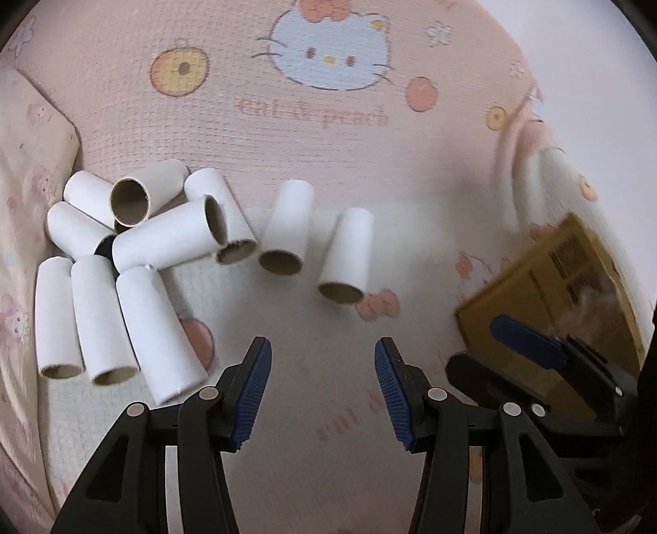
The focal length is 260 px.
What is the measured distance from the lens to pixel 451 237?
1.003 ft

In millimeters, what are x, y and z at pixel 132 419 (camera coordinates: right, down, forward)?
(-60, 45, 52)

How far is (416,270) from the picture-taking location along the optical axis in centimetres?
27.3

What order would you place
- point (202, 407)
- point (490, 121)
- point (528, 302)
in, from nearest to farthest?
point (202, 407) < point (528, 302) < point (490, 121)

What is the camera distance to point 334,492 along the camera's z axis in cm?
15.5

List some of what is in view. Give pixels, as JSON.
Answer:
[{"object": "pink blanket", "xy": [332, 163]}, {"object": "cardboard box", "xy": [554, 300]}]

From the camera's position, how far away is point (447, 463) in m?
0.04

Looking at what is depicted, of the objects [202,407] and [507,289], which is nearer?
[202,407]

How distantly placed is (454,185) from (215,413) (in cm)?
40.5

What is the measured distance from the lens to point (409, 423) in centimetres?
6.5

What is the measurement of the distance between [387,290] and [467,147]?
0.925ft

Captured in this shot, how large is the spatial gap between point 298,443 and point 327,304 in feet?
0.42

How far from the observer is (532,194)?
1.212 feet

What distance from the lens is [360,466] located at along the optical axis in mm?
168

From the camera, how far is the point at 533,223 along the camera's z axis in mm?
340

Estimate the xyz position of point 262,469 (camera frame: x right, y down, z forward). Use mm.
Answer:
(-55, 164, 162)

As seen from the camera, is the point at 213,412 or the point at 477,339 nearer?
the point at 213,412

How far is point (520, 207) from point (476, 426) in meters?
0.44
